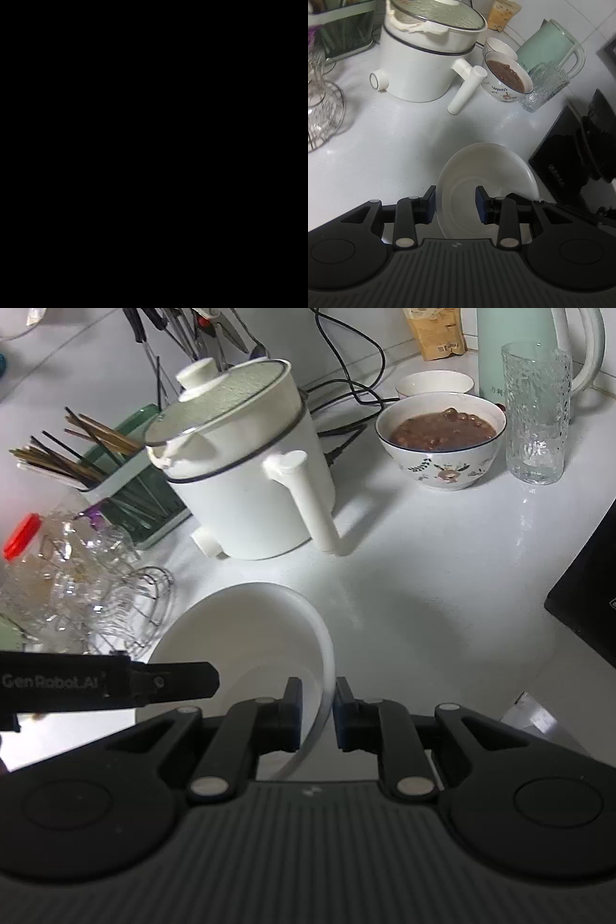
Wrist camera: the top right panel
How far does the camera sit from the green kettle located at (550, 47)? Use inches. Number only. 16.7
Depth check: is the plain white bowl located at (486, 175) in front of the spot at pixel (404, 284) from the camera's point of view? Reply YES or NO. NO
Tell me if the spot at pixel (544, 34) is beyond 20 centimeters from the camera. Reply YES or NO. YES
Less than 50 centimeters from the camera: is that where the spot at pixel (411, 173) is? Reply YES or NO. YES
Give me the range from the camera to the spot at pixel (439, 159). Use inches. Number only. 12.1
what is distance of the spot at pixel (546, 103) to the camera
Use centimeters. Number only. 57.2
